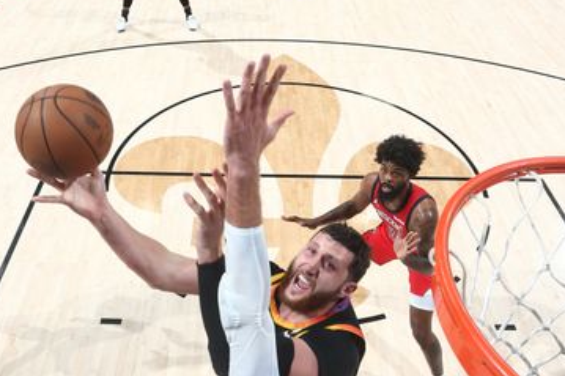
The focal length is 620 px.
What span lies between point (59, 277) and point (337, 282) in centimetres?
253

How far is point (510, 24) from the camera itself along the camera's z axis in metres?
8.00

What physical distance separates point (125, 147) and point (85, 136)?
9.46 ft

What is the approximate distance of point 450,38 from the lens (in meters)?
7.58

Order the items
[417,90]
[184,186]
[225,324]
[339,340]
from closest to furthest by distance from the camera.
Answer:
1. [225,324]
2. [339,340]
3. [184,186]
4. [417,90]

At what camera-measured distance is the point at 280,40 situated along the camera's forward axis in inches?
288

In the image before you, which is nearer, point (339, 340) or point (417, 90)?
point (339, 340)

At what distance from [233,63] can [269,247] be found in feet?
9.80

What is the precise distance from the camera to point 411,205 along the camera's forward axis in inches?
129

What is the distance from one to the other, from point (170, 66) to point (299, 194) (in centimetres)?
259

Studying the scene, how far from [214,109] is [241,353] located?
15.1 ft

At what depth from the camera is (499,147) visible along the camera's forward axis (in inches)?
220

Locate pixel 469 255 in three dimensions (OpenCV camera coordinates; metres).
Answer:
(1.27, 0.45, 4.25)

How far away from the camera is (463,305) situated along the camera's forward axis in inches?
72.8

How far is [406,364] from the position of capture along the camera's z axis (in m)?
3.73

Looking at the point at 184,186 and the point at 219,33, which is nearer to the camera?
the point at 184,186

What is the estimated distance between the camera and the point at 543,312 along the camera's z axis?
4117mm

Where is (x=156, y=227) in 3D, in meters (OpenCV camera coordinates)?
(-0.94, 0.29, 4.58)

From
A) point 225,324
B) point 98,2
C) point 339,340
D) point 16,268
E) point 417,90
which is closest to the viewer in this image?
point 225,324

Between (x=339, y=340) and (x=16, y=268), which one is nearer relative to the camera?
(x=339, y=340)

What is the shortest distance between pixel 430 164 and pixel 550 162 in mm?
2885

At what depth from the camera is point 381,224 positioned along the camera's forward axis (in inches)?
138

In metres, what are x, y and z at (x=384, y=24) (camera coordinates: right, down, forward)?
(1.30, -2.10, 7.84)
